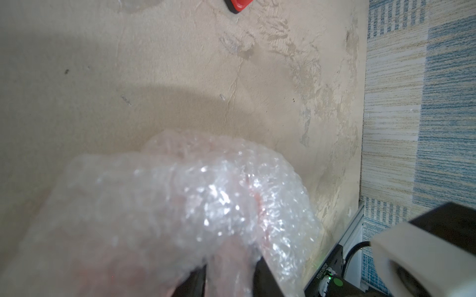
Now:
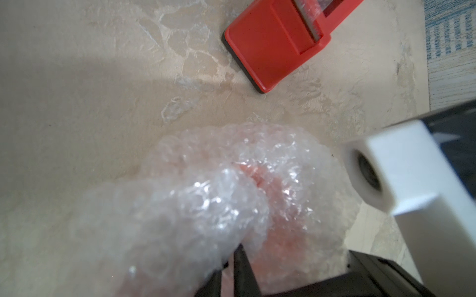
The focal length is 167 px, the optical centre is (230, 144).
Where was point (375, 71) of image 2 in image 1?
[331, 32]
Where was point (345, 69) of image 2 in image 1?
[308, 19]
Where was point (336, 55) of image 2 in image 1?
[301, 2]
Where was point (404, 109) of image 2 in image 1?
[349, 75]
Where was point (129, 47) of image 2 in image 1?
out of view
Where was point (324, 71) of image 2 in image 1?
[291, 14]
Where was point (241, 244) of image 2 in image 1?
moved
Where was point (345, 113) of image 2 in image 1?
[306, 63]
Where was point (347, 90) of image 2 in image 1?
[309, 41]
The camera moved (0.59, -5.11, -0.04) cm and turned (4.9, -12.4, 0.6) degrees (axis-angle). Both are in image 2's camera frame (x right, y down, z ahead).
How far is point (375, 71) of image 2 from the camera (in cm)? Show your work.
In image 1: (331, 32)
Lens distortion: small, but non-square pixels can throw off triangulation
Depth by eye ≈ 24.0 cm
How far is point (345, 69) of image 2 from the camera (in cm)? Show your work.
In image 1: (308, 19)
Lens distortion: small, but non-square pixels can throw off triangulation
Depth by eye ≈ 20.7 cm
